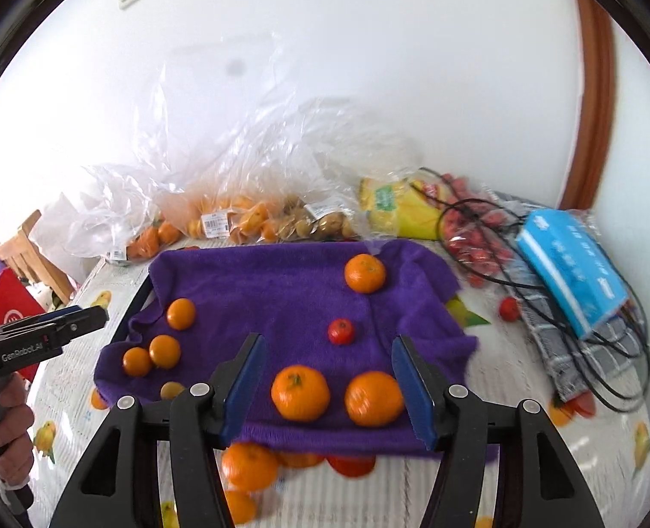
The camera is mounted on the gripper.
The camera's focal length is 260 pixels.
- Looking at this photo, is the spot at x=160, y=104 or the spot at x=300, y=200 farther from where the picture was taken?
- The spot at x=300, y=200 is deeper.
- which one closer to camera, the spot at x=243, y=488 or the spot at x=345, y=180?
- That would be the spot at x=243, y=488.
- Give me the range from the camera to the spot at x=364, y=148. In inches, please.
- I'd say 9.7 in.
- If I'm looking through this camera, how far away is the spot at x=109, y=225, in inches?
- Depth: 11.5 in.
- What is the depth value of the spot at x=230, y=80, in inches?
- Roughly 8.7 in from the viewpoint.
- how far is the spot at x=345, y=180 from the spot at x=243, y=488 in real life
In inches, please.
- Straight line: 11.7 in.
